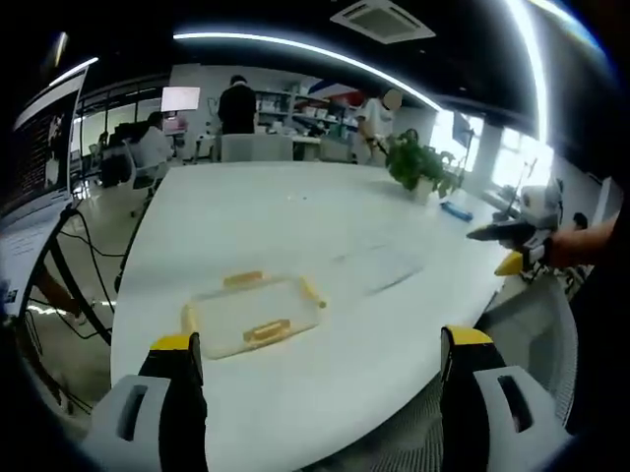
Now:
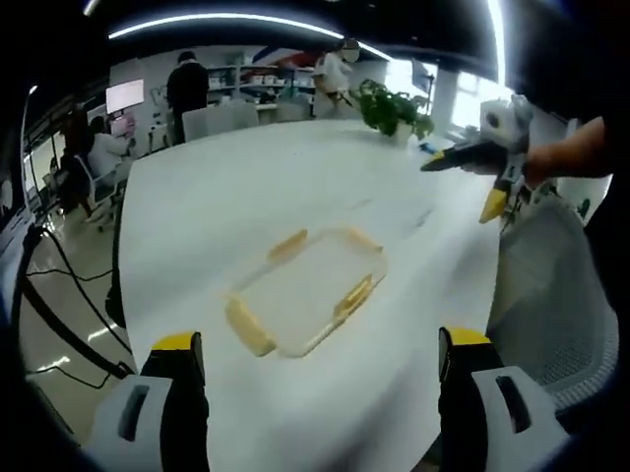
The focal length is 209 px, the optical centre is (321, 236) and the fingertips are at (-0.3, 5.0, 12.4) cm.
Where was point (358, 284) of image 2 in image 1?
[271, 323]
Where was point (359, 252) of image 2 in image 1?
[305, 301]
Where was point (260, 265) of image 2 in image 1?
[217, 288]
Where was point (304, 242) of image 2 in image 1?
[260, 280]
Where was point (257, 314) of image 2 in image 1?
[199, 322]
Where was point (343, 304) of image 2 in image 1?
[252, 334]
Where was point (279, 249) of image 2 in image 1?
[232, 280]
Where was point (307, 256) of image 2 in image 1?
[261, 292]
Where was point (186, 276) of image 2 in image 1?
[168, 281]
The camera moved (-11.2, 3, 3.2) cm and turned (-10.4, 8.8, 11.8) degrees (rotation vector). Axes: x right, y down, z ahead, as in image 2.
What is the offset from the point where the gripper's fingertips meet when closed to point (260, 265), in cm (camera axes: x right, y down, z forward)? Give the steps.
Same point in image 1: (217, 288)
Lens distortion: too large to triangulate
Depth ≈ 24.7 cm
Right of the camera ≈ -7.5 cm
Down from the camera ≈ 3.5 cm
Offset = (right, down, depth) - fingertips = (-7.5, 3.5, 24.7) - (-0.3, 5.0, 12.4) = (-7.2, -1.5, 12.3) cm
Would closing now pinch that exact spot? no
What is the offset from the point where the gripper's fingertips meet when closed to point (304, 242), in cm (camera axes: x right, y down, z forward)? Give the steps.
Same point in image 1: (260, 280)
Lens distortion: small
Corrected for the turn = (260, 280) rotated by (10.4, -8.8, -11.8) degrees = (233, 258)
Parallax in x = 233 - 304 = -71 px
Pixels from centre = 233 - 321 = -88 px
Depth = (focal length · move right - pixels from centre · move ahead) / parallax = (209 · (-11.2) - (-88) · 3.2) / (-71) = (-2340.8 - (-281.6)) / (-71) = -2059.2 / (-71) = 29.0 cm
Right of the camera = (x - centre x) · depth / focal length = (304 - 321) · 29.0 / 209 = -2.4 cm
Down from the camera = (y - centre y) · depth / focal length = (242 - 236) · 29.0 / 209 = 0.8 cm
Offset = (right, down, depth) - fingertips = (-2.4, 0.8, 29.0) - (-0.3, 5.0, 12.4) = (-2.1, -4.2, 16.6) cm
Would closing now pinch that exact spot? no
